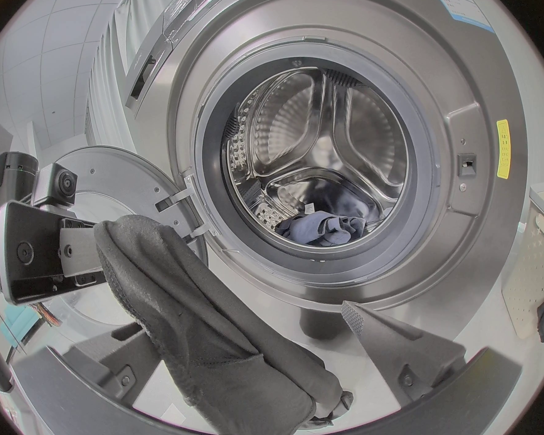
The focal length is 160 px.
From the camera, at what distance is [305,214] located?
46.5 cm

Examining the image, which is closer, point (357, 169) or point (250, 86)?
point (250, 86)

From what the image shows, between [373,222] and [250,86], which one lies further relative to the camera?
[373,222]

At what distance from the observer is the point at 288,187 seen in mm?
548

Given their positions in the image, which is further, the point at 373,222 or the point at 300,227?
the point at 373,222

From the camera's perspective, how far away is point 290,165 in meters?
0.482

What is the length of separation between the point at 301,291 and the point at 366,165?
0.352 m

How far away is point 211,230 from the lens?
317mm

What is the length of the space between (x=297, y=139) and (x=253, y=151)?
16.8 cm

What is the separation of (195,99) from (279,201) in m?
0.436

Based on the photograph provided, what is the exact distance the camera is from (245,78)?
14.9 centimetres

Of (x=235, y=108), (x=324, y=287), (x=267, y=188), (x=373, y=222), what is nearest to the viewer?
(x=235, y=108)

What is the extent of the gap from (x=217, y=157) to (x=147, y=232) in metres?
0.233

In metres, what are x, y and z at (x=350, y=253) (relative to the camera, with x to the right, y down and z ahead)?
(0.133, 0.060, 0.252)

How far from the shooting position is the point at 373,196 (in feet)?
1.354

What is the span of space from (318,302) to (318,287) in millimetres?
41

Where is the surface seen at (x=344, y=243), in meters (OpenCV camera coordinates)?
(0.135, 0.048, 0.281)

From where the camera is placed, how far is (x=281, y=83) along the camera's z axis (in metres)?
0.362

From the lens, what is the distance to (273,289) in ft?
1.014

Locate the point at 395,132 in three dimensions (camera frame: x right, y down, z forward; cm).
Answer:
(31.0, -21.4, 31.7)

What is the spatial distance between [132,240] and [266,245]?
27.2 cm

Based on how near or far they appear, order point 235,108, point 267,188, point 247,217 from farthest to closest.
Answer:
1. point 267,188
2. point 247,217
3. point 235,108

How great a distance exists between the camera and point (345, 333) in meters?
0.274
